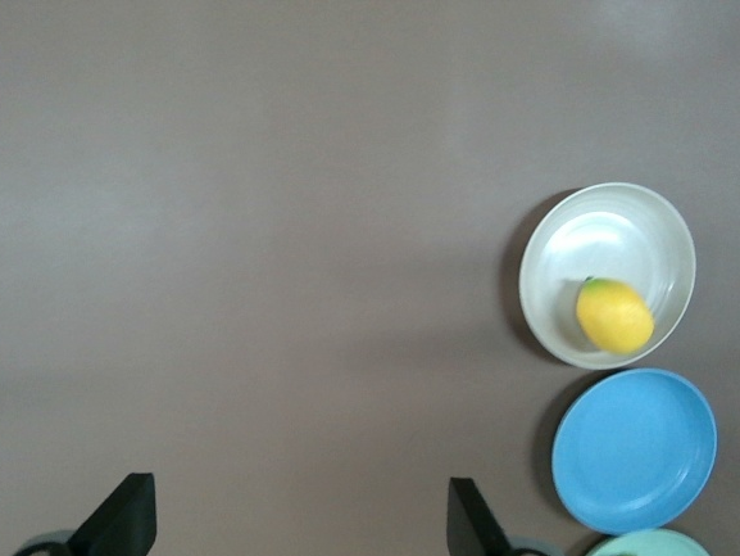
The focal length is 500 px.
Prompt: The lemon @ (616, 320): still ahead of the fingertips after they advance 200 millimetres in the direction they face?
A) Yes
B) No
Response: A)

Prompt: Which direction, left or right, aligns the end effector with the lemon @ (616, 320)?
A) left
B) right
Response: B)

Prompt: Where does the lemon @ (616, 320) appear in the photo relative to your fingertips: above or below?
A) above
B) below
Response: A)

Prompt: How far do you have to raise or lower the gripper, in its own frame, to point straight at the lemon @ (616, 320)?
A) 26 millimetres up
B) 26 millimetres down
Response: A)

